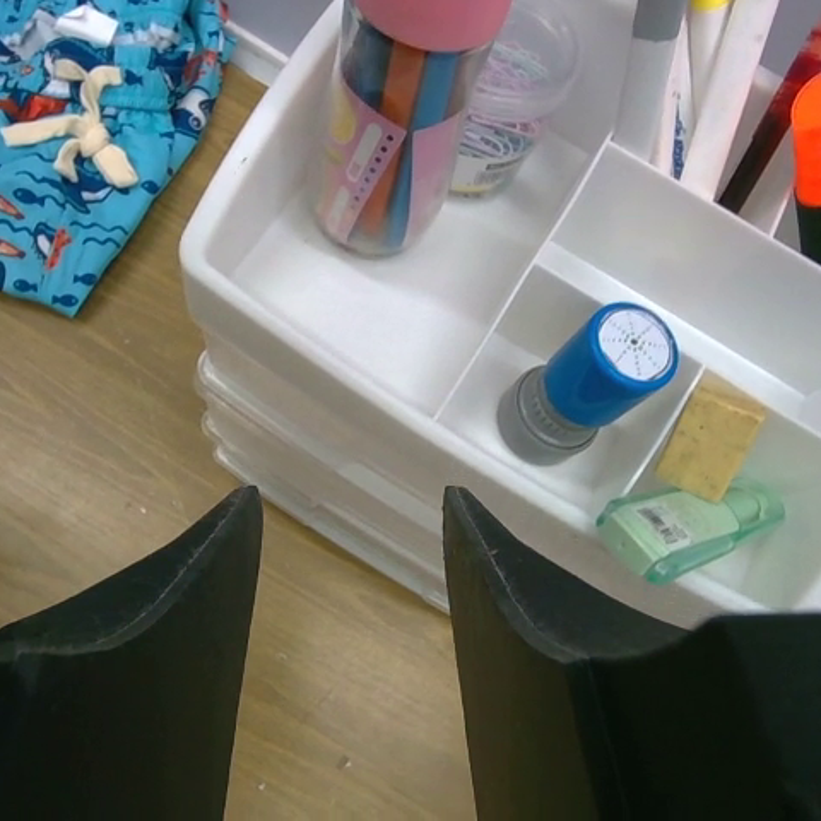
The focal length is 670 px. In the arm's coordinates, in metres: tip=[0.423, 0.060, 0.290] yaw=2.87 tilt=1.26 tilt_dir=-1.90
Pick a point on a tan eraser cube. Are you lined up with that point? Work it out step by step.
Tan eraser cube: pixel (712, 437)
Where the gripper would land if it went straight down: (290, 616)
Gap right in the image ≈ 0.117 m
Gap up in the image ≈ 0.032 m
Image right, in the arm's axes = (cos(yaw), sin(yaw)) = (cos(2.87), sin(2.87)) = (-0.963, 0.268)
Image up, in the arm's axes = (-sin(yaw), cos(yaw)) = (-0.268, -0.963)
Move = gap right · image right + gap up · image up = 0.117 · (-0.963, 0.268) + 0.032 · (-0.268, -0.963) = (-0.121, 0.001) m
Goal = tip + move = (0.423, 0.060) + (-0.121, 0.001) = (0.302, 0.061) m
Length of the move = √((-0.121)² + 0.001²) = 0.121 m
Lined up (within 0.02 m)? 0.121 ≥ 0.02, so no
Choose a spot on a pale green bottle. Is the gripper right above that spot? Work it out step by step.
Pale green bottle: pixel (664, 534)
Where the gripper would land if it went straight down: (290, 616)
Gap right in the image ≈ 0.094 m
Gap up in the image ≈ 0.001 m
Image right, in the arm's axes = (cos(yaw), sin(yaw)) = (cos(2.87), sin(2.87)) = (-0.963, 0.268)
Image up, in the arm's axes = (-sin(yaw), cos(yaw)) = (-0.268, -0.963)
Move = gap right · image right + gap up · image up = 0.094 · (-0.963, 0.268) + 0.001 · (-0.268, -0.963) = (-0.091, 0.024) m
Goal = tip + move = (0.423, 0.060) + (-0.091, 0.024) = (0.332, 0.084) m
Length of the move = √((-0.091)² + 0.024²) = 0.094 m
Lined up (within 0.02 m)? 0.094 ≥ 0.02, so no
